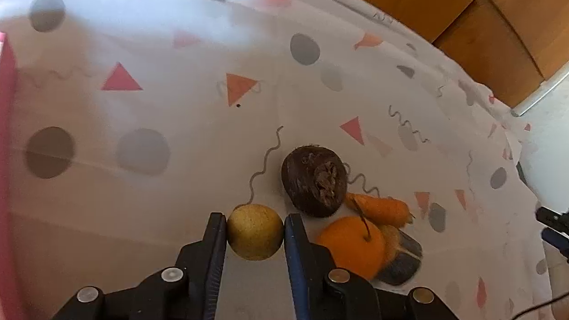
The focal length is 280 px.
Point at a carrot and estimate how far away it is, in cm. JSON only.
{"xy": [382, 207], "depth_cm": 18.0}
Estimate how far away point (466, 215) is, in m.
0.24
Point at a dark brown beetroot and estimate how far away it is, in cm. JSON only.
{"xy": [314, 181], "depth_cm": 15.7}
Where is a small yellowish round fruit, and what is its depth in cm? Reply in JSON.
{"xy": [255, 232], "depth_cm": 10.7}
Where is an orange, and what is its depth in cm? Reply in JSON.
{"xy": [354, 246], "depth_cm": 13.5}
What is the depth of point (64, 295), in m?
0.09
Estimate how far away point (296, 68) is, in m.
0.23
